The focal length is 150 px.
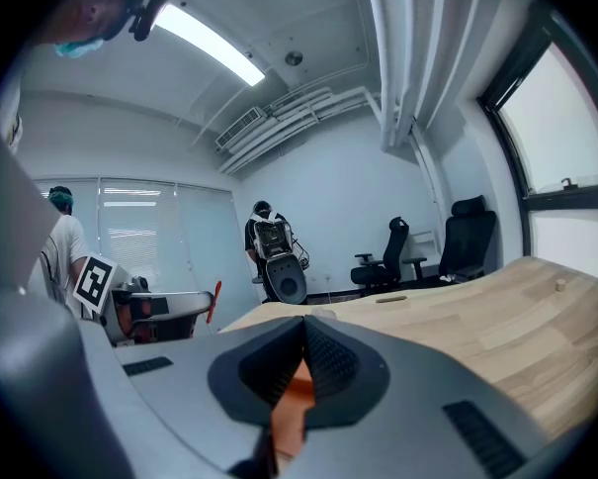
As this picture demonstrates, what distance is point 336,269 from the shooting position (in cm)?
220.2

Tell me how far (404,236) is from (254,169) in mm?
2732

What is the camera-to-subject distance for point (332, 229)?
216.5 cm

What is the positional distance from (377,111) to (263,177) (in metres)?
2.074

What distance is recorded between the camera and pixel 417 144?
1.244 metres

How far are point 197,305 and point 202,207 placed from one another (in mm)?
2502

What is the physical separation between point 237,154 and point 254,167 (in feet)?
1.726

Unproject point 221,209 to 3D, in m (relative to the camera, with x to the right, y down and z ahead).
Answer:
(-1.352, -0.531, 2.437)

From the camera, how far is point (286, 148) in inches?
94.18

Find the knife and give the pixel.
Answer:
[213, 303]

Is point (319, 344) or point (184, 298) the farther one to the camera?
point (184, 298)

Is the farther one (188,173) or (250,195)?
(250,195)

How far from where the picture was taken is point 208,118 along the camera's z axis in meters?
1.832

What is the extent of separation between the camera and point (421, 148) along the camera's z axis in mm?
1181

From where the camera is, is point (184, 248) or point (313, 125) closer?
point (184, 248)

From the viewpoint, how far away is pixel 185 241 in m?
1.815

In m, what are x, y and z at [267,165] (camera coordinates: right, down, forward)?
(-0.587, -1.360, 2.574)

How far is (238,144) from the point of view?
2.082 m
